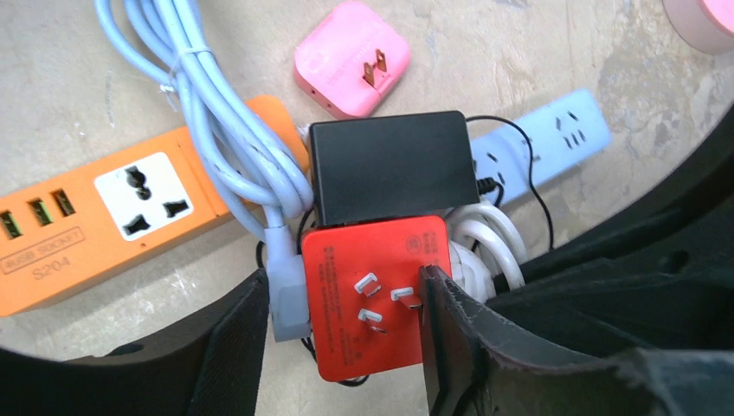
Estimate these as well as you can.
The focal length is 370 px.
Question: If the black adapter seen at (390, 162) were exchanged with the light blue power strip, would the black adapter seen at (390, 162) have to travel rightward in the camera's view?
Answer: yes

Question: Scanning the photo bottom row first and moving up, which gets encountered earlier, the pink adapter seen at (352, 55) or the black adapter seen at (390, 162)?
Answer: the black adapter

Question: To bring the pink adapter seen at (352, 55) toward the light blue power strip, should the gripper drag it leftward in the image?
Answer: no

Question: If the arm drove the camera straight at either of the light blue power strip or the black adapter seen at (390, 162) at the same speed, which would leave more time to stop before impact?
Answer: the light blue power strip

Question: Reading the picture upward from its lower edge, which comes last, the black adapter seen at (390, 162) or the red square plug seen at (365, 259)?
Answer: the black adapter

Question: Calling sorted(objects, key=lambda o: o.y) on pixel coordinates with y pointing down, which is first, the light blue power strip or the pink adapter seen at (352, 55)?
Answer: the pink adapter

